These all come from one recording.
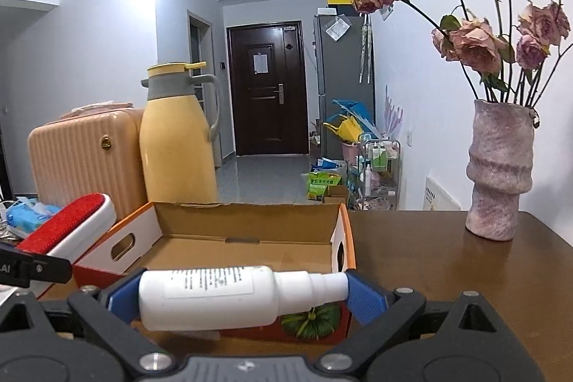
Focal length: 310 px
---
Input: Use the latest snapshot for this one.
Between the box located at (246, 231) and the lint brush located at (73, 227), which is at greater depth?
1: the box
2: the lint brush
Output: 1
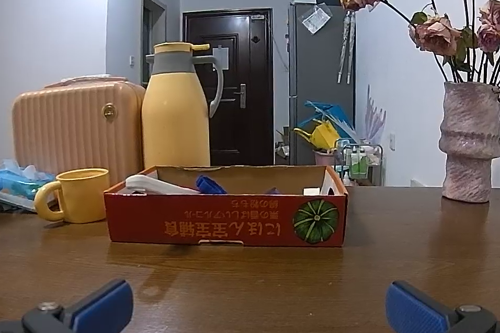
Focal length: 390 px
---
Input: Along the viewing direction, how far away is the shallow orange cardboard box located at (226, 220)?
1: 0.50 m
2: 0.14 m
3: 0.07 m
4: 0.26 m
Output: 1
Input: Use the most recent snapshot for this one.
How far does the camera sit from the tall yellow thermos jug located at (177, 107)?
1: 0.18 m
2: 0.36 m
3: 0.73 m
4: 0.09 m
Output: 3
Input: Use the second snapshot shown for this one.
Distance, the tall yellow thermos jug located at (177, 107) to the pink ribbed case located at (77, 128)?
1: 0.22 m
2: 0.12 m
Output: 1
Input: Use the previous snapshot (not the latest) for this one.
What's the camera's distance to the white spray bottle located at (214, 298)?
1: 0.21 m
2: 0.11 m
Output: 2
